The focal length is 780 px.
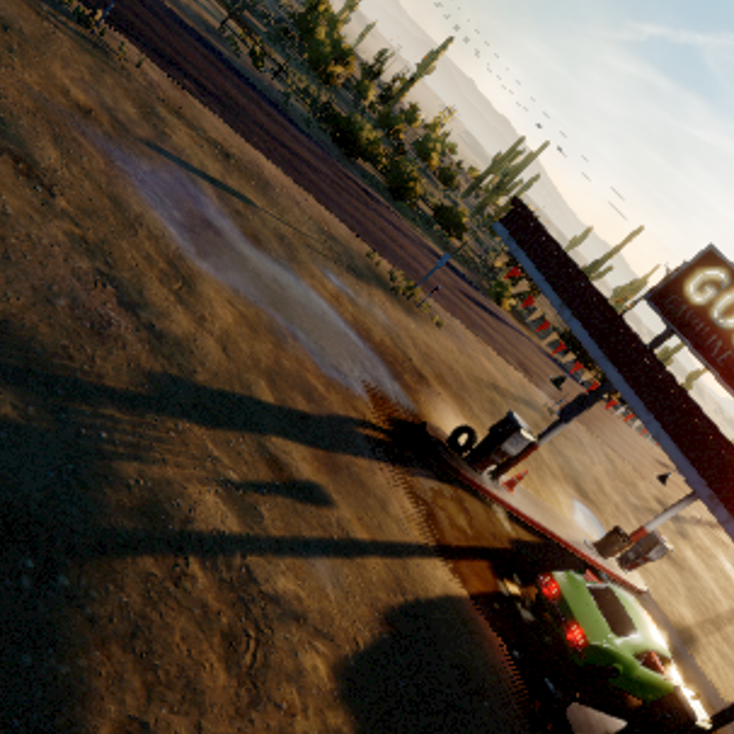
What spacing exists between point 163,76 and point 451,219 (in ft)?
76.6

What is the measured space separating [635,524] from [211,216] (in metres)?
21.3

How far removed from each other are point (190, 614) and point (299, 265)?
1280 centimetres

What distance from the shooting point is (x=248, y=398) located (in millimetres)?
12070

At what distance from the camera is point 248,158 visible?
2241cm

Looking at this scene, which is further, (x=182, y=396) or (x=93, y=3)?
(x=93, y=3)

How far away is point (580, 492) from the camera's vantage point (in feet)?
87.6

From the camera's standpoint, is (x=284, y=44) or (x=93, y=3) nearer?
(x=93, y=3)

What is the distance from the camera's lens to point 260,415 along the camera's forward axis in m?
12.0

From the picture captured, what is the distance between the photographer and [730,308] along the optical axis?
1516cm

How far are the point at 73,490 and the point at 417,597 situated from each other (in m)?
6.01

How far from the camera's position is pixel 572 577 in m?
15.1

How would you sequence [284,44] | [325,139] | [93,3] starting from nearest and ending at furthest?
[93,3] < [325,139] < [284,44]

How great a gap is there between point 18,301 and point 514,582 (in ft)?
35.7

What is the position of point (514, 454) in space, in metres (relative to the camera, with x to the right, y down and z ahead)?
(3.41, 2.10, 18.16)

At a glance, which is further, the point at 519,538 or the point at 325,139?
the point at 325,139

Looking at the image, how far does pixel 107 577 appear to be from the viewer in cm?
712

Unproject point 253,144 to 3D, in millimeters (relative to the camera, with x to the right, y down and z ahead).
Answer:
(-3406, -6370, 23806)

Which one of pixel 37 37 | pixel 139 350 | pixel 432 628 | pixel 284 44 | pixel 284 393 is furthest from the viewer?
pixel 284 44

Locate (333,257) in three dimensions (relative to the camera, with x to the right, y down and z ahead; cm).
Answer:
(-100, -291, 2223)

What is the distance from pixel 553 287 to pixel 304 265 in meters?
6.69

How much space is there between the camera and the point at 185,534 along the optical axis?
8.45m

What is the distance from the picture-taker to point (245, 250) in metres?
17.1
